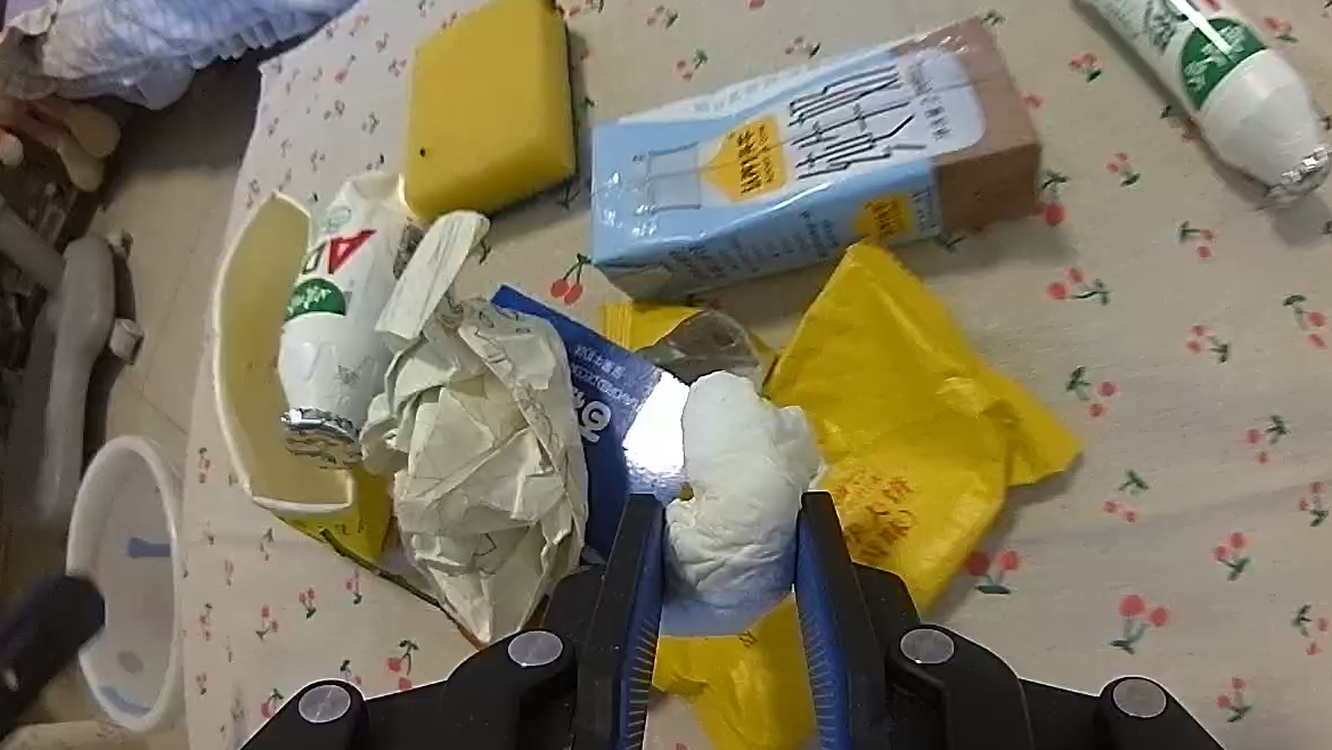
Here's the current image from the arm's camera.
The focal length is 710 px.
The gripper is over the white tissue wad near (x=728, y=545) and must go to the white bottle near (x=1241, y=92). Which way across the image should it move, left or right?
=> right
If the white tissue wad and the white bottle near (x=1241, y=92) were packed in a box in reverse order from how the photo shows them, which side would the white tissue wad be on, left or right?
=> right
